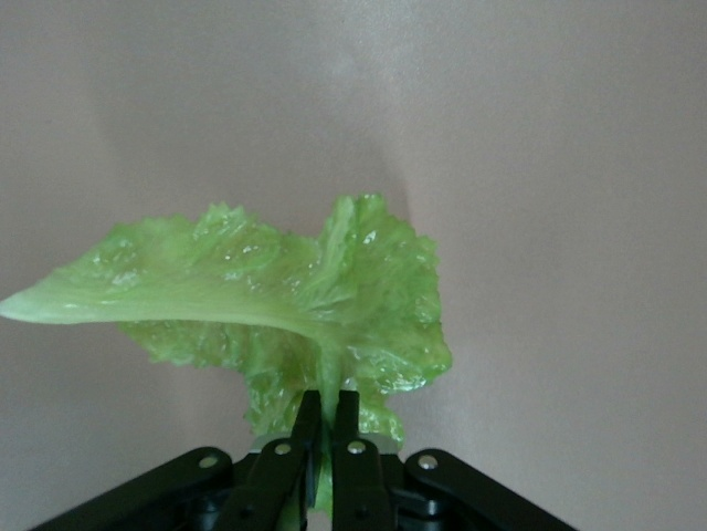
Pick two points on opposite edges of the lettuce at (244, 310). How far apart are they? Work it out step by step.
Actual size ≈ 14.7 cm
Edges: (13, 296), (438, 322)
Size in pixels = sqrt((438 - 13)^2 + (322 - 296)^2) = 426 px
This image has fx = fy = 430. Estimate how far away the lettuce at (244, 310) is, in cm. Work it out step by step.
Depth = focal length * actual size / size in pixels = 430 * 14.7 / 426 = 14.8 cm
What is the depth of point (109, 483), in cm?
24.6
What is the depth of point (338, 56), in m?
0.197
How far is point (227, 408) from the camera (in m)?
0.236
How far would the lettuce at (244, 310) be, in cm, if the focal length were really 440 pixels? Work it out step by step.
Depth = focal length * actual size / size in pixels = 440 * 14.7 / 426 = 15.2 cm
